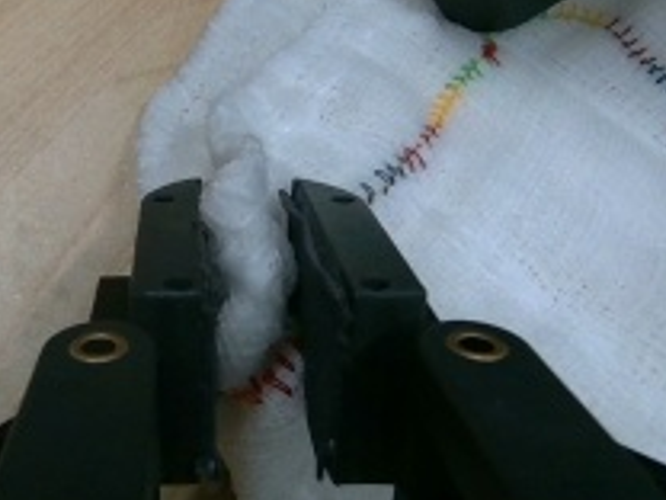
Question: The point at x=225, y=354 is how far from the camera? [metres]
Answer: Approximately 0.090 meters

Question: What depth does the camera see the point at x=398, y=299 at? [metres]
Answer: Approximately 0.077 meters

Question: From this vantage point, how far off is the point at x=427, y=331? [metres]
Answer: Approximately 0.077 meters

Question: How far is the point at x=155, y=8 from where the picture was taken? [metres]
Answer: Approximately 0.132 meters

